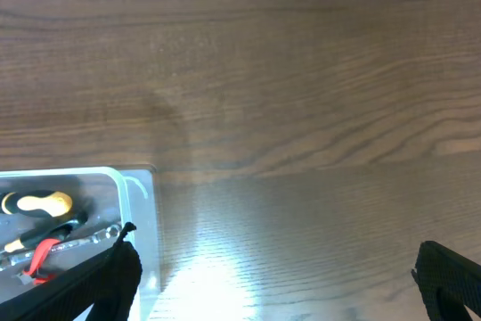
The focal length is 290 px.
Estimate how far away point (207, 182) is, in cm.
35.2
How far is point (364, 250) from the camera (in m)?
0.36
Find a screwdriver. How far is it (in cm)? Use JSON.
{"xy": [37, 203], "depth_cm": 31.6}
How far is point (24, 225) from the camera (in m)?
0.35
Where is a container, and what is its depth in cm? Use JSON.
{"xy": [112, 193], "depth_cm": 34.8}
